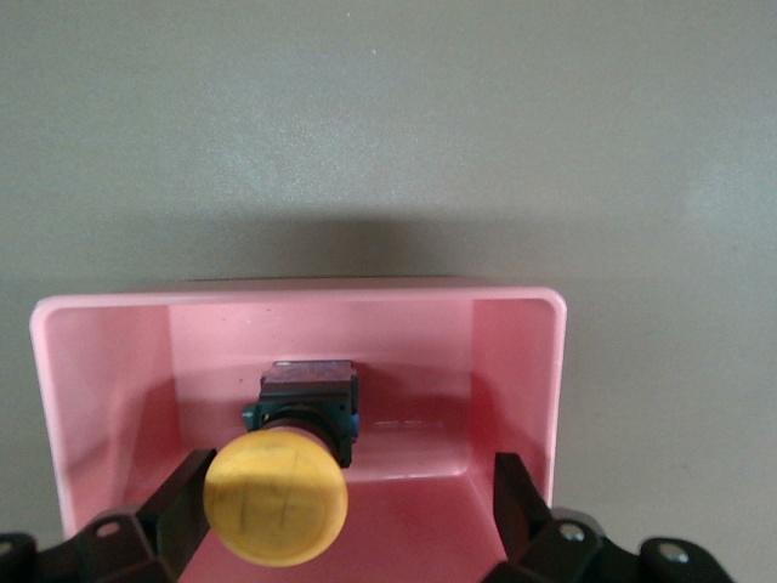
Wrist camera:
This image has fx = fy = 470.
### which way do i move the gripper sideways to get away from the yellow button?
Right

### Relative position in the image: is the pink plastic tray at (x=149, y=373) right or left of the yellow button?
Left

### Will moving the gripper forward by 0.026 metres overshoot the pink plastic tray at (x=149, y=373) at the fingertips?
Yes

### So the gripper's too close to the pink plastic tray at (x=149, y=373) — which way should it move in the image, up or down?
Down

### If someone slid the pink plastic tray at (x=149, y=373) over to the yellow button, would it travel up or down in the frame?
Down

